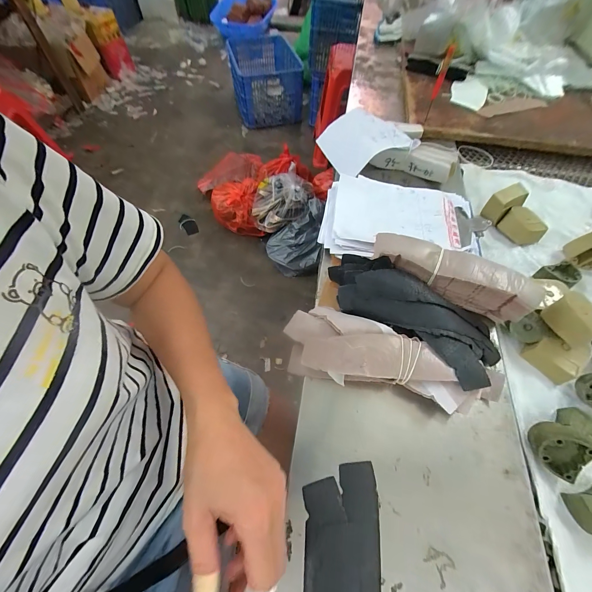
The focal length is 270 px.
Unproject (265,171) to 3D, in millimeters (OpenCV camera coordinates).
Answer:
(-162, -669, 1436)

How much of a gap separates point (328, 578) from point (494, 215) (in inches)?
20.78

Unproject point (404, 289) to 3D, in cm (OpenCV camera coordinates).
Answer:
(12.5, -0.7, 31.0)

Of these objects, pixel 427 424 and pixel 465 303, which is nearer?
pixel 427 424

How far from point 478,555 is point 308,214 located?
1.141 m

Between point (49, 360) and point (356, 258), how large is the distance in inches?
11.94

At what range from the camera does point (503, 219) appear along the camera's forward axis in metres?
0.447

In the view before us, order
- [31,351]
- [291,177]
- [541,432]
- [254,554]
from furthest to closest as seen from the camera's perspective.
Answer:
[291,177], [541,432], [254,554], [31,351]

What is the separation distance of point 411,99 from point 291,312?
783 millimetres

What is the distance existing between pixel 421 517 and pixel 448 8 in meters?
0.951

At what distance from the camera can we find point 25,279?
14.7 centimetres

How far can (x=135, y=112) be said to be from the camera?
196.6cm

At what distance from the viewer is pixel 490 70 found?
2.189 ft

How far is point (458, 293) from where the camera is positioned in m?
0.322

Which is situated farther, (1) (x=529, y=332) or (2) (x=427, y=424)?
(1) (x=529, y=332)

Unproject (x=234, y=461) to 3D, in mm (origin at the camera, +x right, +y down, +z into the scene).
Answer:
(-46, 123, 199)

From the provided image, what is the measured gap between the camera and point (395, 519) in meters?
0.246

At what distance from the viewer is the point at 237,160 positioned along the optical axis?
1434 millimetres

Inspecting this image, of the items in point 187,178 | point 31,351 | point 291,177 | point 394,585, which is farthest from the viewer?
point 187,178

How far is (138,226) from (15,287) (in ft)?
0.396

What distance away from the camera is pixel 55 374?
152 millimetres

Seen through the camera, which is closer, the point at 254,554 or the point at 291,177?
the point at 254,554

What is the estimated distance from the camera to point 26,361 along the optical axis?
0.472 ft
